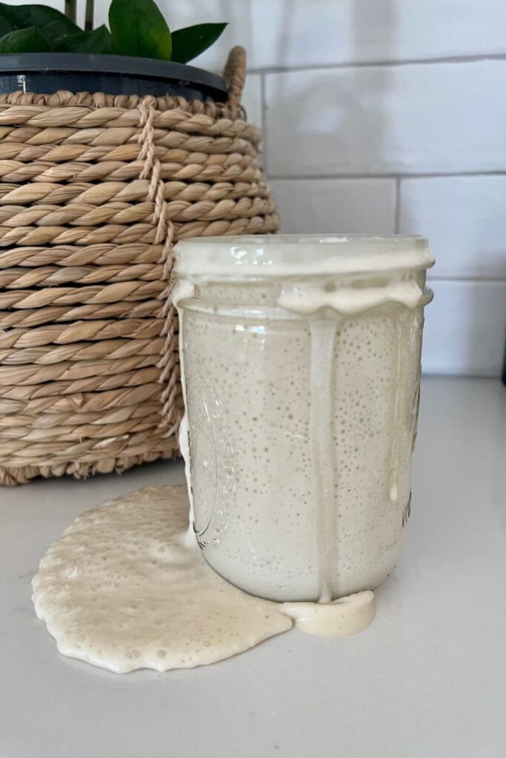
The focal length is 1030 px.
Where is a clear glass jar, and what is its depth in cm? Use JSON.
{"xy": [301, 405], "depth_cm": 34.4}
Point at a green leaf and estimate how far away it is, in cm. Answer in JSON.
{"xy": [87, 41], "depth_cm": 44.5}
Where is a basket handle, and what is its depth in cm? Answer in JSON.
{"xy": [235, 75], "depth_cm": 49.3}
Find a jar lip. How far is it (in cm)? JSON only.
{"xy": [298, 255], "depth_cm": 33.0}
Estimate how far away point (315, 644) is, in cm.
35.2
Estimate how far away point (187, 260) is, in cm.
35.4
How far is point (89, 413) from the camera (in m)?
0.439
